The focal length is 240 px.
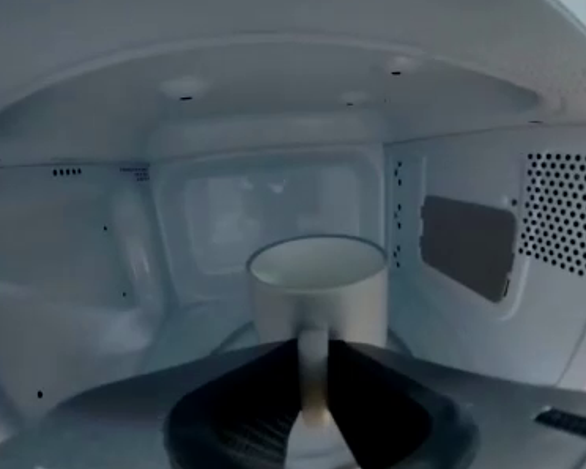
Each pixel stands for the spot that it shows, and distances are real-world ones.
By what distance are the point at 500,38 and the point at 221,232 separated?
0.28 m

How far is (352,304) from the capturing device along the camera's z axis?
10.9 cm

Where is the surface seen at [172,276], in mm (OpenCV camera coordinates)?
(-142, 49, 265)

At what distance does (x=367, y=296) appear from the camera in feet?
0.37

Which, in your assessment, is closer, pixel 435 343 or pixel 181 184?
pixel 435 343

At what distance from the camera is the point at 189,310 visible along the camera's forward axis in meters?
0.26

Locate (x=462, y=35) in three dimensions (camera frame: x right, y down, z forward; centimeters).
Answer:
(6.7, -8.0, 6.4)

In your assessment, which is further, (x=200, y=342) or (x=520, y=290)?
(x=200, y=342)

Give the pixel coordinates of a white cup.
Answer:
[318,279]

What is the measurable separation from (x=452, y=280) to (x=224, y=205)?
24.4cm

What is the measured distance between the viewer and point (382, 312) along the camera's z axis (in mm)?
119

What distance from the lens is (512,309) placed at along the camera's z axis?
121 millimetres

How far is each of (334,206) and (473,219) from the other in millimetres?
152

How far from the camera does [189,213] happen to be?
260 mm

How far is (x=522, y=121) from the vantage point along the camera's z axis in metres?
0.10

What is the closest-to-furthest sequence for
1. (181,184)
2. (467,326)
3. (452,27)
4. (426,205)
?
(452,27)
(467,326)
(426,205)
(181,184)

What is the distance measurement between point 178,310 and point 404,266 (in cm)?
26.6

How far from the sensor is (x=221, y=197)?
261 millimetres
